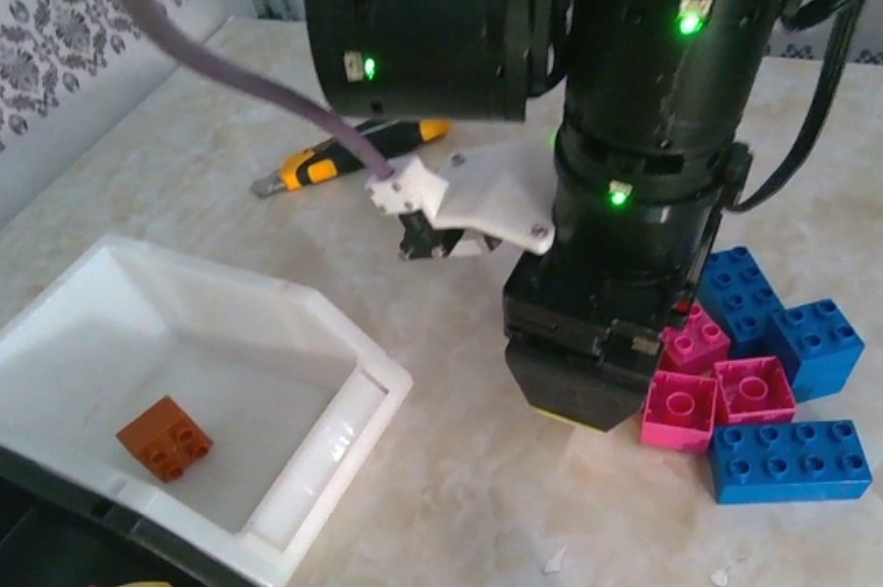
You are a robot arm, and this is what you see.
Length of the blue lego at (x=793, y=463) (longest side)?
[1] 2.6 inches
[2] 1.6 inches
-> [1] 2.6 inches
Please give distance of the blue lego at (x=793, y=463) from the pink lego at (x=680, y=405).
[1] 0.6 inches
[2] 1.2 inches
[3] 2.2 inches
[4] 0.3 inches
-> [3] 2.2 inches
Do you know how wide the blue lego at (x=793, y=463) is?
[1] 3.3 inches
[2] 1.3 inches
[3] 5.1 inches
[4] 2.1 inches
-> [2] 1.3 inches
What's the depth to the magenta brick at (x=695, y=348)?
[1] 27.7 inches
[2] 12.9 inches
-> [2] 12.9 inches
